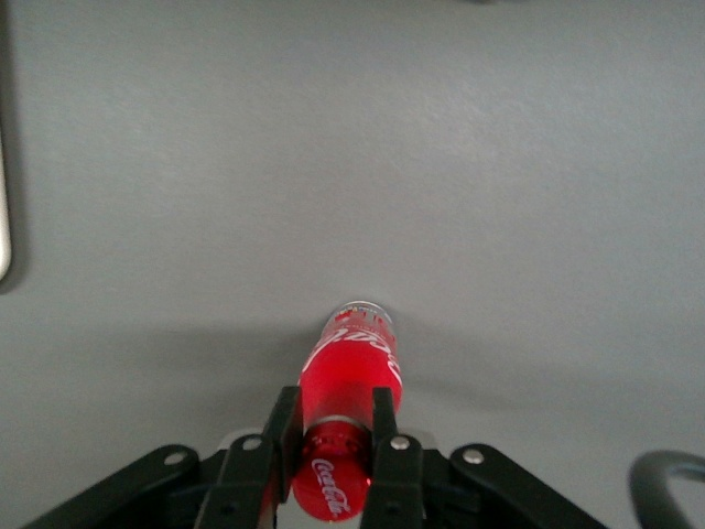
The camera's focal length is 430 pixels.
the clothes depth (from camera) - not in the image
